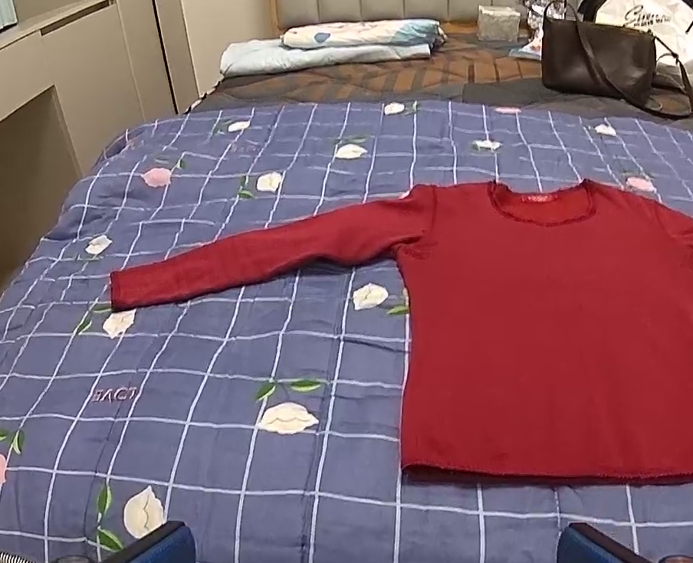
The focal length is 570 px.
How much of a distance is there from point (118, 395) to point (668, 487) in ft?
1.853

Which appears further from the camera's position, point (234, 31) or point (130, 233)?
point (234, 31)

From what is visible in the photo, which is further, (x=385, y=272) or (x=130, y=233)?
(x=130, y=233)

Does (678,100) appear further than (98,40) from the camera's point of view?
No

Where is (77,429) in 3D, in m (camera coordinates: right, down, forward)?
(-0.290, 0.146, 0.547)

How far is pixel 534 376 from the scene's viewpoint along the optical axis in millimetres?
544

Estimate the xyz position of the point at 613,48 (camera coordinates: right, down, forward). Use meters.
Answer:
(0.671, -0.639, 1.290)

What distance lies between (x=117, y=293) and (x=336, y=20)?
5.511 feet

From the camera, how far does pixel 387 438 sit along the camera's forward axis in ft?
1.680

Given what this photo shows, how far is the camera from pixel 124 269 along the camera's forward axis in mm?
802

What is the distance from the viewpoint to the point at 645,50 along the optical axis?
49.96 inches

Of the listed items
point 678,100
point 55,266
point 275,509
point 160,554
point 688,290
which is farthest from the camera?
point 678,100

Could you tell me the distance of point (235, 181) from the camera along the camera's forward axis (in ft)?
3.151

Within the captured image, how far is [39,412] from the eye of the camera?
57.0cm

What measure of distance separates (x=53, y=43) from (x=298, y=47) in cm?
76.2

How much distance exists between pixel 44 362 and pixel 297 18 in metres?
1.811

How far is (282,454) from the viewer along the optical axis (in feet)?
1.657

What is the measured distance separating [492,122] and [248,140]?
0.474 meters

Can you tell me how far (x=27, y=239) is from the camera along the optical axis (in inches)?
71.97

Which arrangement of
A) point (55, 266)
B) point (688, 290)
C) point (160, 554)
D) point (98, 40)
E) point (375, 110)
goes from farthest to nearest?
point (98, 40)
point (375, 110)
point (55, 266)
point (688, 290)
point (160, 554)

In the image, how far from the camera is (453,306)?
0.640 meters

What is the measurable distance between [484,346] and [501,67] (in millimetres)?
1256

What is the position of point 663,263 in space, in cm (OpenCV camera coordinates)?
(41.8, -3.9, 68.1)
